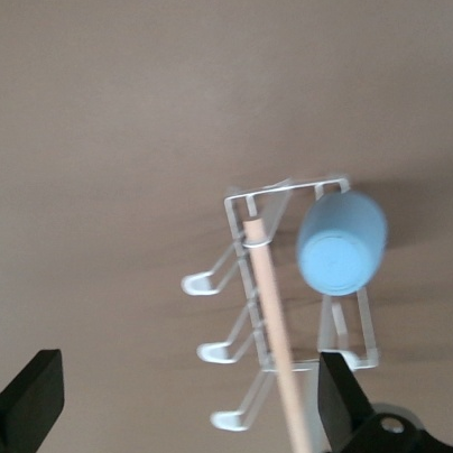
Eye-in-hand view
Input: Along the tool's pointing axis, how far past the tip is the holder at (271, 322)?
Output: 17.1 cm
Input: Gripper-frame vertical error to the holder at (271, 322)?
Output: Down 3.8 cm
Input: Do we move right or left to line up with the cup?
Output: Right
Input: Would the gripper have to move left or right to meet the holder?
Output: Right
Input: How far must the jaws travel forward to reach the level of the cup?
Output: 15.9 cm
